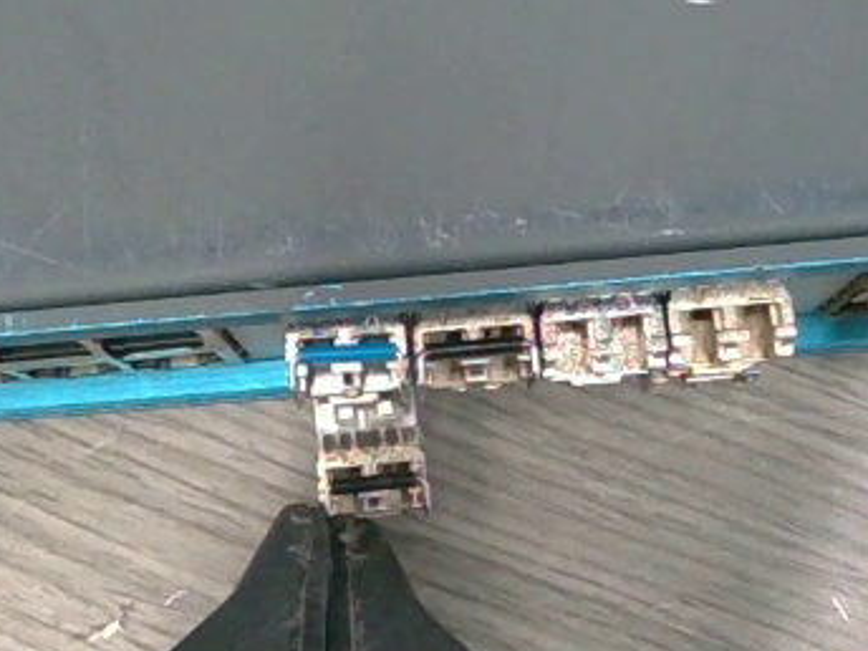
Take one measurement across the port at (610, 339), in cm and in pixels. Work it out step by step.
True size: about 1.4 cm
Endpoints: (543, 345), (666, 335)
Size in the image = sqrt((666 - 543)^2 + (345 - 335)^2) = 123 px
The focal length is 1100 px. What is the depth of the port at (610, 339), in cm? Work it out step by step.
Depth = focal length * true size / size in the image = 1100 * 1.4 / 123 = 12.5 cm
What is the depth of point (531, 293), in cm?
11.4
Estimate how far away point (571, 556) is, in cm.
14.9
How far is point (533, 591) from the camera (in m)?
0.149
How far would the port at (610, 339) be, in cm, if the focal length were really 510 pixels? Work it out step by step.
Depth = focal length * true size / size in the image = 510 * 1.4 / 123 = 5.8 cm
